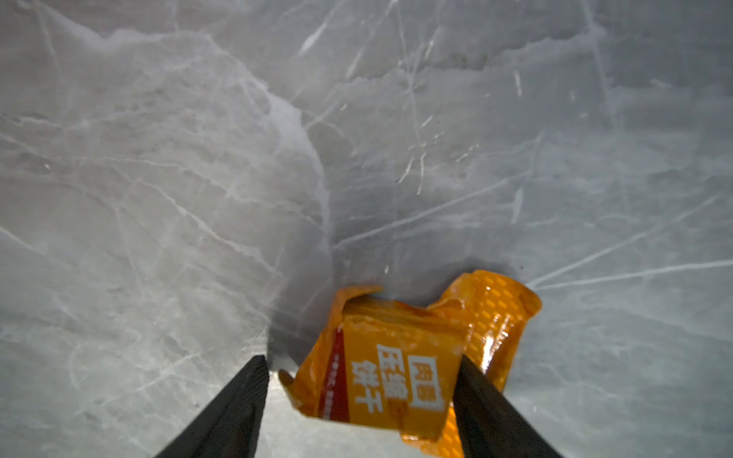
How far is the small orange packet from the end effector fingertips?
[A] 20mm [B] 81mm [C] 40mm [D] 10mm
A

